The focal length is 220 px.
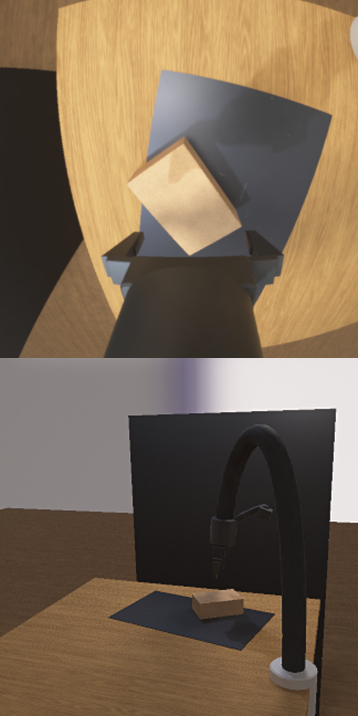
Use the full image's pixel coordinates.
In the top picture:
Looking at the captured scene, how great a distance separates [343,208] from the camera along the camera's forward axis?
0.935ft

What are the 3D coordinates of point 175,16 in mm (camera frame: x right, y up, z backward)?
(-9, 185, -210)

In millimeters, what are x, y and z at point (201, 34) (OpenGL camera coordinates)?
(22, 164, -216)

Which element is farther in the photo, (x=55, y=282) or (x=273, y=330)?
(x=55, y=282)

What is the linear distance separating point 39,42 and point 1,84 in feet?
1.790

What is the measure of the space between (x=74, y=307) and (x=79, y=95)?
5.689 ft

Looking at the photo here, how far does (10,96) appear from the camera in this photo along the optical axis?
49.4 cm

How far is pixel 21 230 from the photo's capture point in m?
0.557

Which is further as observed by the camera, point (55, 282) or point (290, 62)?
point (55, 282)

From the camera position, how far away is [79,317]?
146.5 cm

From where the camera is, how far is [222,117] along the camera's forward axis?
0.814 ft

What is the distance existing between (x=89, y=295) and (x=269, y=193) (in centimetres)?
151.4

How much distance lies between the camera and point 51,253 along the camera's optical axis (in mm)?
702

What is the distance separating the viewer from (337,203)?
0.926ft

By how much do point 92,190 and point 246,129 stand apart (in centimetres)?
21.5

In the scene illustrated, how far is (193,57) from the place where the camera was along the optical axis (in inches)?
8.92

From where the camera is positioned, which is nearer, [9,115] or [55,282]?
[9,115]
